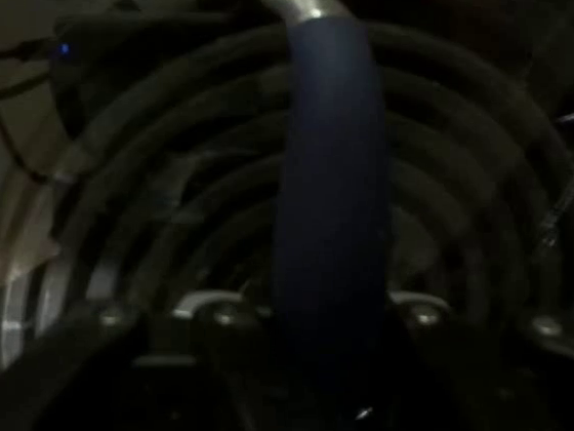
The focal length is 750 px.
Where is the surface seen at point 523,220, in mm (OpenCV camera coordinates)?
(71, 1, 248)

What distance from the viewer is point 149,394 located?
112mm

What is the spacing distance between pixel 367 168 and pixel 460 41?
0.123m

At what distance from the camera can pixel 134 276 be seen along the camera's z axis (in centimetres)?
21.7

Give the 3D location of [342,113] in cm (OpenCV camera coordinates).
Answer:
(0.8, -1.6, 12.0)

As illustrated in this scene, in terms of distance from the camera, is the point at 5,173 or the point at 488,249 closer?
the point at 5,173

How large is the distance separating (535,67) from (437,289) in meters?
0.073

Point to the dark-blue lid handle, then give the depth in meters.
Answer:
(334, 167), 0.119 meters

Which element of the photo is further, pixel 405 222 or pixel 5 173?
pixel 405 222

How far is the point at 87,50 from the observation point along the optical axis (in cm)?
20.0

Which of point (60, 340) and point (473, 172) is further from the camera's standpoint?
point (473, 172)

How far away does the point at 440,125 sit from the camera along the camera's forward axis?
0.763 ft

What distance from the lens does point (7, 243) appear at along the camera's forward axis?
8.10 inches

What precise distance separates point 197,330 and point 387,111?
12.3 centimetres

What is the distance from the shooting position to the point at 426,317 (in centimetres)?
13.4

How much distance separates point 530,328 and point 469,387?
0.029 metres

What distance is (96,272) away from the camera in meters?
0.214

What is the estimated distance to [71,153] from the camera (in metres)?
0.204
